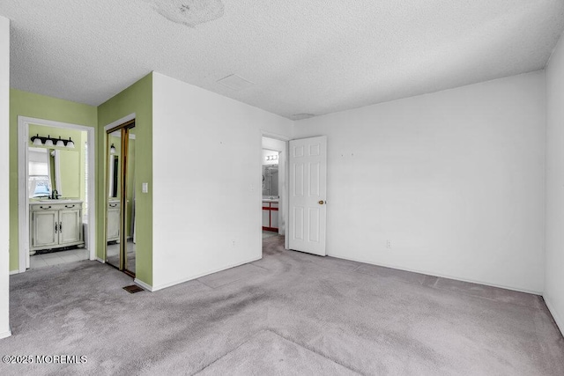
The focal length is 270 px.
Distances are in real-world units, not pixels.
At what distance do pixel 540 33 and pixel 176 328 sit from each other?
4.02 metres

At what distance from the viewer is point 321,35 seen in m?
2.34

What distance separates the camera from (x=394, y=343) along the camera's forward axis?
6.75ft

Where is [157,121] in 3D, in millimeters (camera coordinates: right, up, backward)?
(-1462, 775, -3131)

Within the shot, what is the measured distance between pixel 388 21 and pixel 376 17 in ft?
0.40

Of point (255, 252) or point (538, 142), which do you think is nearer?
point (538, 142)

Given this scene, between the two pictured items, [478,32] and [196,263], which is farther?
[196,263]

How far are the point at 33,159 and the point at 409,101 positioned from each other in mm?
6852

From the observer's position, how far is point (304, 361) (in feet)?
6.02

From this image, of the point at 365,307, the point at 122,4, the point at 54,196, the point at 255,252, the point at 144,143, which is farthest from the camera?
the point at 54,196

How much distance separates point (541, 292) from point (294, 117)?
418 cm

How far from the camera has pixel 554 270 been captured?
2504mm

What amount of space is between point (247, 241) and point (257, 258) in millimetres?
381

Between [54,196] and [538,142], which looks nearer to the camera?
[538,142]

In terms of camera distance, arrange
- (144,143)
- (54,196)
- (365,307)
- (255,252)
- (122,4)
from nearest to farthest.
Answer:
(122,4), (365,307), (144,143), (255,252), (54,196)

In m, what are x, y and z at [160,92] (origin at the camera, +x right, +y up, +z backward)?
(-1.43, 1.14, -3.16)

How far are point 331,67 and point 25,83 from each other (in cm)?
386

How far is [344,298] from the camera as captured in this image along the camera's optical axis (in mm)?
2918

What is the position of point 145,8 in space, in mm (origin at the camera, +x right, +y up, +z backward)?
(-1021, 1348, -2002)

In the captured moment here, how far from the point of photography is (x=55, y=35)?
2.35 m

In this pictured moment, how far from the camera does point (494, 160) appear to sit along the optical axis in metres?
3.25

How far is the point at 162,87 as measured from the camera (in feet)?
10.4

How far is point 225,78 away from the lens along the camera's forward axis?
129 inches
